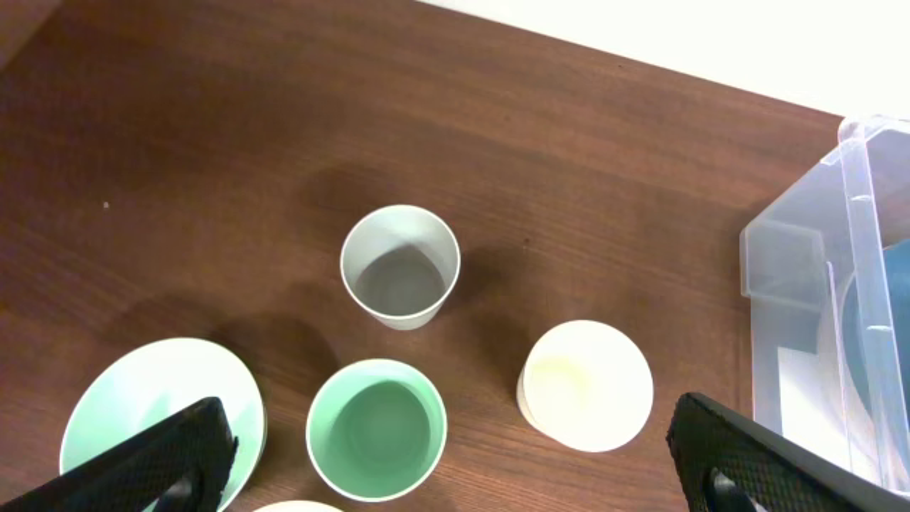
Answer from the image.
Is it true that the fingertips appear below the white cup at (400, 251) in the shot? Yes.
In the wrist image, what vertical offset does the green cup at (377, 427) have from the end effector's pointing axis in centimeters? 18.4 cm down in the wrist view.
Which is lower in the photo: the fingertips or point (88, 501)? In the photo, point (88, 501) appears lower than the fingertips.
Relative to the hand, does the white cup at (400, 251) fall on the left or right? The white cup at (400, 251)? left.
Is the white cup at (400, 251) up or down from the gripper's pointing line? Shift down.
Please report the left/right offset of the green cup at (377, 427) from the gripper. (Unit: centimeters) Just about 5.7 cm to the left.
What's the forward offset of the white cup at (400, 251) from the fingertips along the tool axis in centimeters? Roughly 25.5 cm.
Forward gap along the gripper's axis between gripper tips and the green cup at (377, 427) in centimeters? Estimated 17.3 cm.
